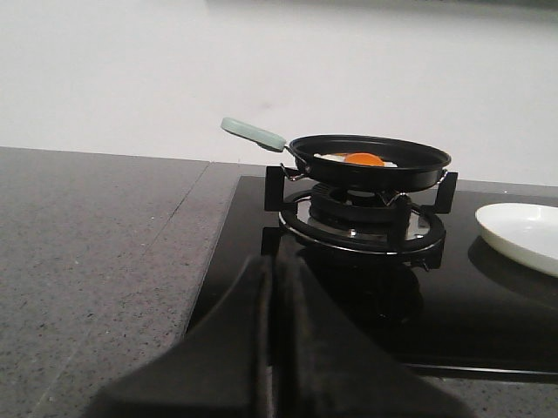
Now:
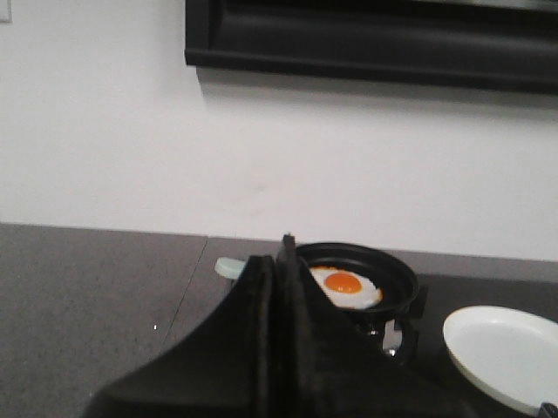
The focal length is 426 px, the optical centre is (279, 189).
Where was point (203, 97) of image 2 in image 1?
[204, 0]
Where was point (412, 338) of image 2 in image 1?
[441, 227]
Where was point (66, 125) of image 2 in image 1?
[55, 33]
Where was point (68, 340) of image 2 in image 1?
[53, 225]
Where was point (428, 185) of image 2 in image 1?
[447, 102]
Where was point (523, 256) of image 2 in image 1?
[547, 183]
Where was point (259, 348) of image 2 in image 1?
on the gripper
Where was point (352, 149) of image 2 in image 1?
[365, 61]
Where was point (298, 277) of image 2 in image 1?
on the gripper
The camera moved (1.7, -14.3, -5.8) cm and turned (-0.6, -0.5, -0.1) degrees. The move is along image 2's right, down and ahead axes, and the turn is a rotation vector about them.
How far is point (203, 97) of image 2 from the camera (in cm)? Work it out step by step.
In image 1: (204, 0)
Lens distortion: small
Without the rotation = (204, 0) rotated by (0.6, 0.5, 0.1) degrees = (208, -5)
Disparity in y = -5 - 97 = -102 px
Pixels from centre = -5 - 189 = -194 px
Depth = (focal length · move down - pixels from centre · move ahead) / disparity = (426 · (-14.3) - (-194) · (-5.8)) / (-102) = (-6091.8 - 1125.2) / (-102) = -7217 / (-102) = 70.8 cm
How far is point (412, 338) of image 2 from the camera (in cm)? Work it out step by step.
In image 1: (441, 227)
Lens distortion: small
Without the rotation = (441, 227) rotated by (0.6, 0.5, 0.1) degrees = (445, 223)
Disparity in y = 223 - 338 = -115 px
Pixels from centre = 223 - 189 = 34 px
Depth = (focal length · move down - pixels from centre · move ahead) / disparity = (426 · (-14.3) - 34 · (-5.8)) / (-115) = (-6091.8 - (-197.2)) / (-115) = -5894.6 / (-115) = 51.3 cm
